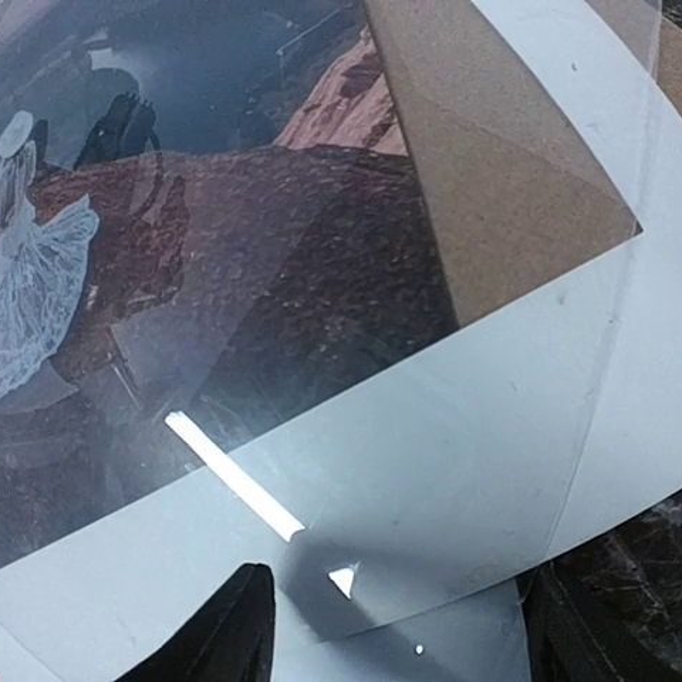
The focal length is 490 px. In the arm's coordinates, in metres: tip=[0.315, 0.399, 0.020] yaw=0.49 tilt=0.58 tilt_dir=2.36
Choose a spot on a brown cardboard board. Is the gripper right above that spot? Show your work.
Brown cardboard board: at (523, 205)
Spot straight below the gripper: (404, 581)
Gap right in the picture ≈ 0.027 m
Gap up in the picture ≈ 0.081 m
Picture right, in the arm's axes = (cos(yaw), sin(yaw)) = (cos(0.49), sin(0.49)) = (0.882, 0.471)
Picture up, in the arm's axes = (-sin(yaw), cos(yaw)) = (-0.471, 0.882)
Move = gap right * picture right + gap up * picture up = 0.027 * (0.882, 0.471) + 0.081 * (-0.471, 0.882) = (-0.014, 0.084) m
Target = tip + move = (0.315, 0.399) + (-0.014, 0.084) = (0.301, 0.483) m
Distance to move = sqrt((-0.014)^2 + 0.084^2) = 0.085 m
Lined up (within 0.02 m)? 0.085 >= 0.02, so no
